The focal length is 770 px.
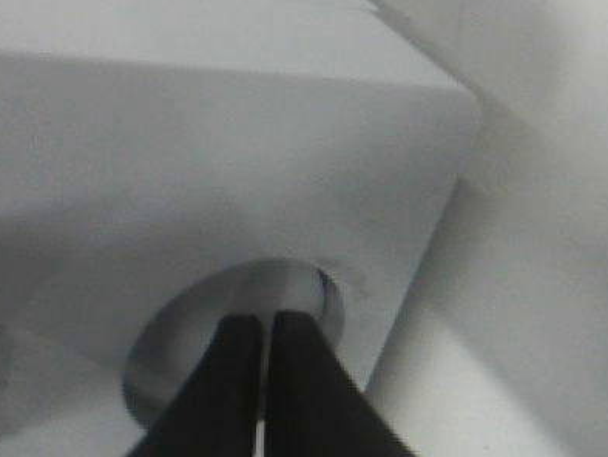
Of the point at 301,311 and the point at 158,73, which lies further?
the point at 301,311

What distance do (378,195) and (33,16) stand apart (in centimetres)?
5.4

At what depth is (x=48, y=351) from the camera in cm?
10.0

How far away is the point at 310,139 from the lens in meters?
0.104

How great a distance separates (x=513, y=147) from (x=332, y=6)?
1.57 inches

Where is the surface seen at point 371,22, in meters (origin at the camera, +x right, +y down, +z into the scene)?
(0.012, -0.036, 0.134)

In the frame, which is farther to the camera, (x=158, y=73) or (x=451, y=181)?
(x=451, y=181)

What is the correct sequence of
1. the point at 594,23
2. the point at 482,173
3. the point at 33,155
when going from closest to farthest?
the point at 33,155
the point at 594,23
the point at 482,173

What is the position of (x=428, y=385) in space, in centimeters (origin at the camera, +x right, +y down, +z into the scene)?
(2.4, 3.0, 15.3)

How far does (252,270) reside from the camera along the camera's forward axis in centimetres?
11.1

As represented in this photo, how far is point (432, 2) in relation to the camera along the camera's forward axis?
0.490 ft

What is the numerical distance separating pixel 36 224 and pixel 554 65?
8.3 centimetres

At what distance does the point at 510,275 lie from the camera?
13.4cm

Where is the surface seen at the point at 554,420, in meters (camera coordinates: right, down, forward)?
(0.039, 0.030, 0.127)

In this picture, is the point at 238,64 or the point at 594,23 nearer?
the point at 238,64

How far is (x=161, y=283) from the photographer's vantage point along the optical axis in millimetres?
104

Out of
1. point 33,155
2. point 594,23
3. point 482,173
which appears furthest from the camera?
point 482,173

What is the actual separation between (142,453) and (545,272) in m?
0.074

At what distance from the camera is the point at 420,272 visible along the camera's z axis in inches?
6.11

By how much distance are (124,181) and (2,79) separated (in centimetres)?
1.9

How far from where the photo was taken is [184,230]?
3.98 inches

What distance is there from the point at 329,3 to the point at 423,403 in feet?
0.257

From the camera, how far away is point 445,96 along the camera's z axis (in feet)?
0.368
